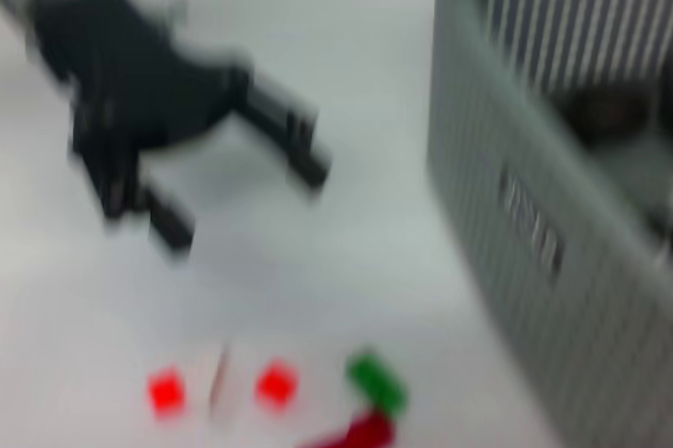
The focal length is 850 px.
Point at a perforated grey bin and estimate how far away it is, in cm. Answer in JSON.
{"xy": [604, 323], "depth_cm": 31.8}
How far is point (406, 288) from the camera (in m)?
0.44
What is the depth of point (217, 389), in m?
0.40
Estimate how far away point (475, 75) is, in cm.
38.8
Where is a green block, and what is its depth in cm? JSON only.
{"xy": [370, 375], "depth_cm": 40.1}
